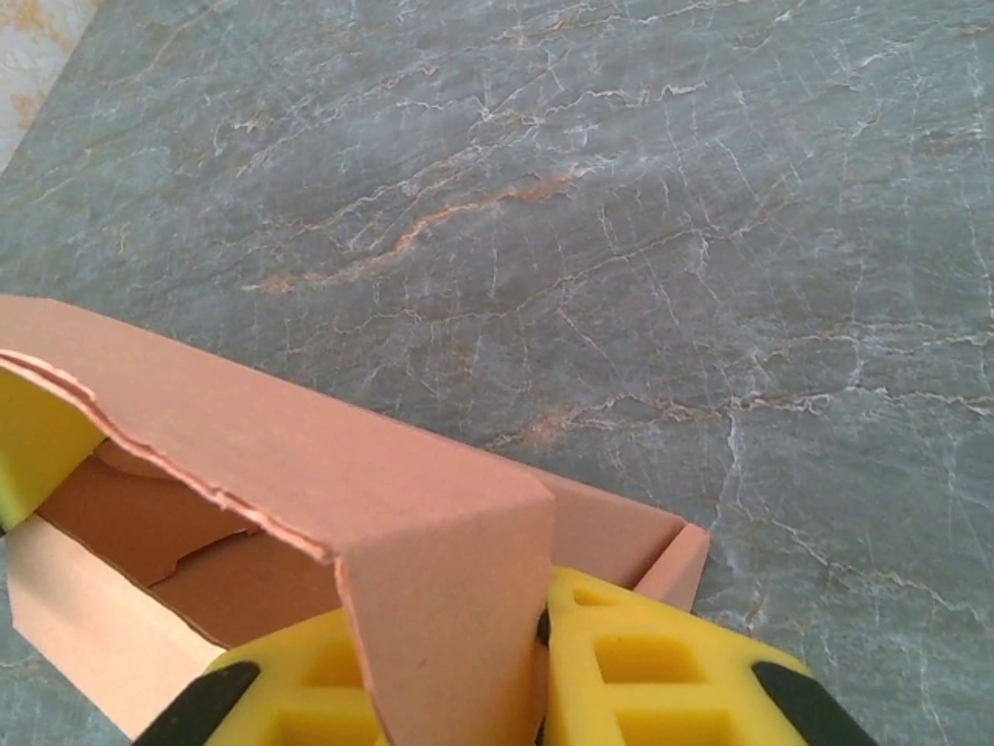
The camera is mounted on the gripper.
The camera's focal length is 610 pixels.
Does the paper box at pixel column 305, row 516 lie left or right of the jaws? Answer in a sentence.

Pretty sure it's left.

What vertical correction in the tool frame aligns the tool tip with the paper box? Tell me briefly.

0.039 meters up.

